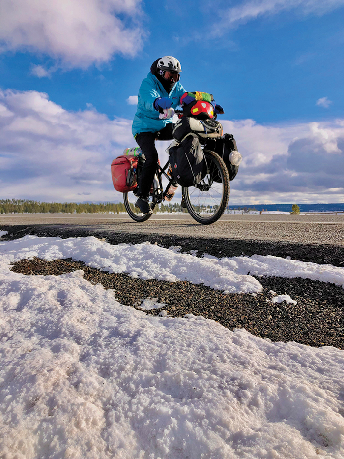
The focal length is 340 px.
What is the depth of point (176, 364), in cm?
126.6
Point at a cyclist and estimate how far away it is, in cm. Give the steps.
Location: (151, 122)
Opposite edges: (139, 207), (167, 55)
Size in the image = √((167 - 139)² + (207 - 55)²) = 155 px
Actual size ≈ 144.9 cm
Distance from the camera = focal length × actual size / size in the image = 340 × 144.9 / 155 = 317.8 cm
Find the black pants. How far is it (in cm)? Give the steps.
Location: (151, 156)
Opposite edges: (141, 196), (169, 122)
Size in the image = √((169 - 141)² + (196 - 122)²) = 79 px
Actual size ≈ 75.2 cm
Distance from the camera = focal length × actual size / size in the image = 340 × 75.2 / 79 = 323.6 cm
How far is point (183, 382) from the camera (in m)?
1.21
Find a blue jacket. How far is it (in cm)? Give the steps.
Location: (147, 107)
Opposite edges: (134, 135), (178, 81)
Size in the image = √((178 - 134)² + (135 - 81)²) = 70 px
Actual size ≈ 64.3 cm
Distance from the camera = focal length × actual size / size in the image = 340 × 64.3 / 70 = 312.3 cm
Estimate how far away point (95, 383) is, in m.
1.22
